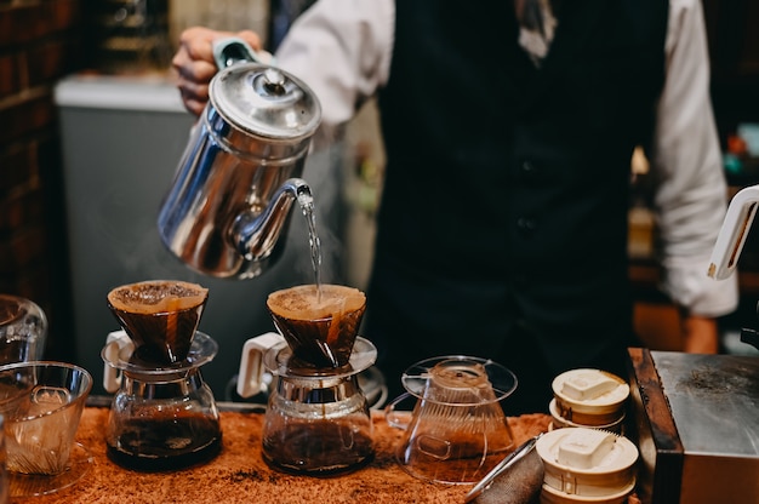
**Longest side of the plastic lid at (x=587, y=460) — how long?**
0.09 meters

